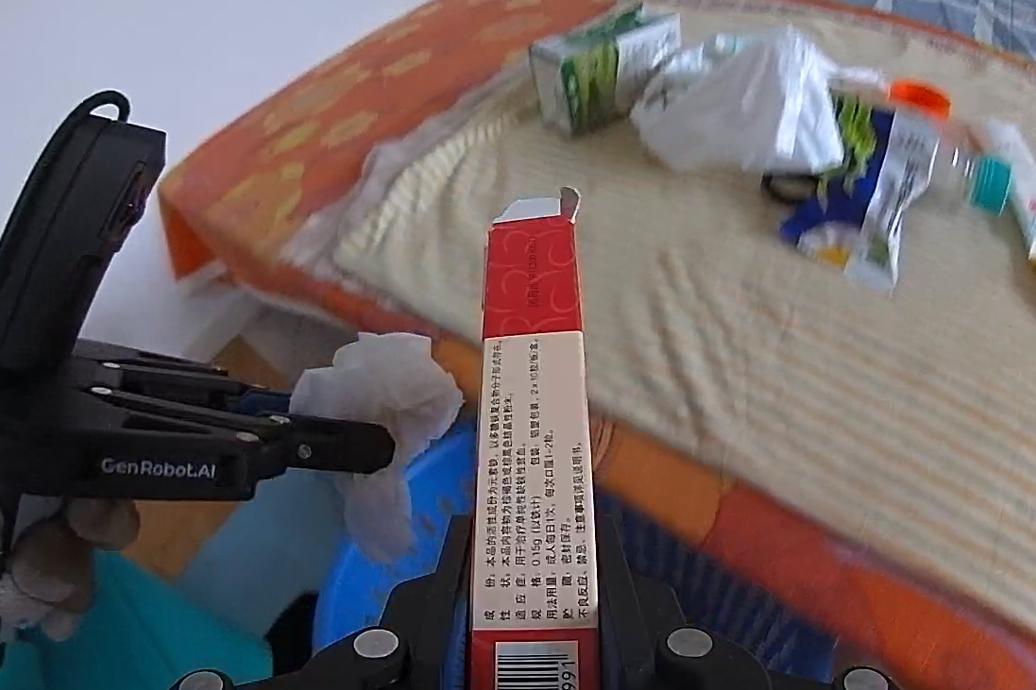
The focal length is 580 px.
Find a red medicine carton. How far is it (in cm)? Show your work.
Position in the image: (535, 474)
Opposite edges: (472, 524), (595, 521)
Span in the image = √((595 − 472)² + (524 − 521)²) = 123 px
Physical span ≈ 2.3 cm
Depth = focal length × physical span / span in the image = 580 × 2.3 / 123 = 10.8 cm
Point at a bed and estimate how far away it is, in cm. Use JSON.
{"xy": [857, 361], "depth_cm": 22.3}
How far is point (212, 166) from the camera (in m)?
0.641
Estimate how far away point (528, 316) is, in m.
0.132
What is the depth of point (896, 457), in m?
0.195
